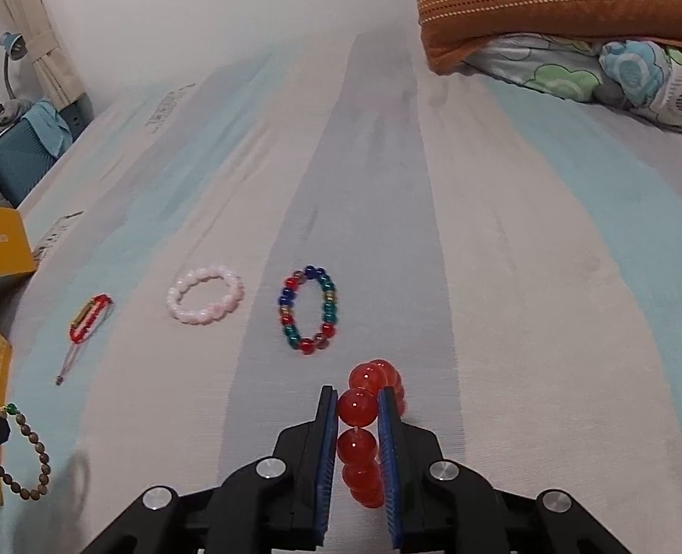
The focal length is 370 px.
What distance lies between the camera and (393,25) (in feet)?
2.907

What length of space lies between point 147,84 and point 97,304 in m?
1.132

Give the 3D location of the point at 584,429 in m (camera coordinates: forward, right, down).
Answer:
(0.165, 0.140, 0.086)

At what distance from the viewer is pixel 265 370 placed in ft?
0.796

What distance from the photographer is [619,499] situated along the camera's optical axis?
0.129 meters

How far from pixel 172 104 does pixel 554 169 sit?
3.170 feet

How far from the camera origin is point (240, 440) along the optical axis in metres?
0.209

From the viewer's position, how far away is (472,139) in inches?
16.88

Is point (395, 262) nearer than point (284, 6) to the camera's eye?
Yes

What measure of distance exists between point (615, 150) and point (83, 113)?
5.521ft

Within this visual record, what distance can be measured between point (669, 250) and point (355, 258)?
0.289 meters

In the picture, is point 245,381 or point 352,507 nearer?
point 352,507

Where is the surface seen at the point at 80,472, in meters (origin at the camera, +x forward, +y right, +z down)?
(0.207, -0.212, 0.148)

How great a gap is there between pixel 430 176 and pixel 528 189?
104 millimetres

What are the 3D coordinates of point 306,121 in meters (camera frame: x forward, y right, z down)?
(0.574, -0.059, -0.259)

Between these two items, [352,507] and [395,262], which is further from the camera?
[395,262]

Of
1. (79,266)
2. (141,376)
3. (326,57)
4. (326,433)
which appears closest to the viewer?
(326,433)

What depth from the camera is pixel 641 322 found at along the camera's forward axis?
19.7 centimetres

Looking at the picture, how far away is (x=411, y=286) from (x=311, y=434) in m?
0.193

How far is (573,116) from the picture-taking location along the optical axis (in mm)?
461

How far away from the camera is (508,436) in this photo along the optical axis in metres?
0.177

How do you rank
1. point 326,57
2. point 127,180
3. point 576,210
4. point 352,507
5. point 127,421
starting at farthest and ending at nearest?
point 326,57, point 127,180, point 576,210, point 127,421, point 352,507

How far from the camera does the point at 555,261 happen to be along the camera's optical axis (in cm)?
25.5
